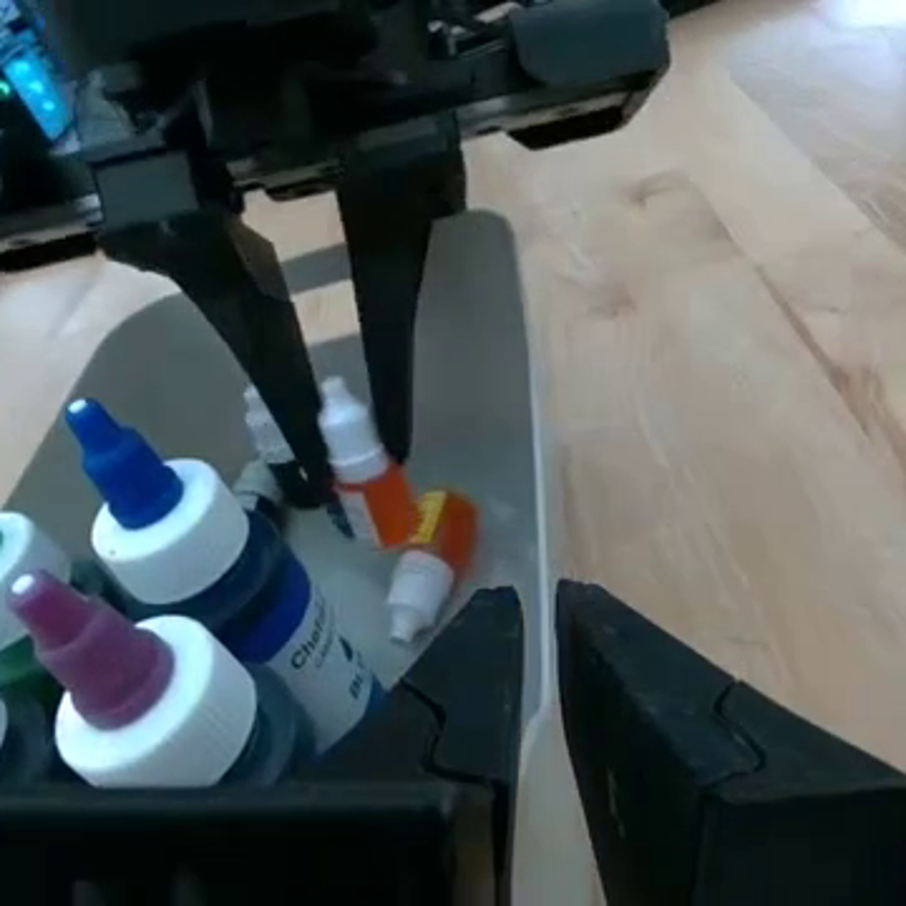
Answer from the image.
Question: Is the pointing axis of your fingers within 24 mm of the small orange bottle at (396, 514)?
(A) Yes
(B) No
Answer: B

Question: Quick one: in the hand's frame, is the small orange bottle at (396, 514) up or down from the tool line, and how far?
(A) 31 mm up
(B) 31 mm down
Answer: B

